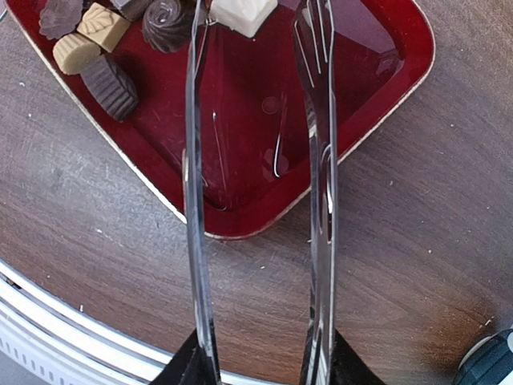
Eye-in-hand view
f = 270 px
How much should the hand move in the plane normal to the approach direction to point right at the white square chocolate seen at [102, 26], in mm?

81 mm left, 121 mm up.

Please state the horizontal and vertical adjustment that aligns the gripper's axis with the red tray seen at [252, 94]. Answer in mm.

6 mm left, 79 mm up.

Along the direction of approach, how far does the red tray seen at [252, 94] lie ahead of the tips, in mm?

Approx. 78 mm.

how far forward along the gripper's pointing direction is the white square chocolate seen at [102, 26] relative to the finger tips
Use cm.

Approx. 6.5 cm.

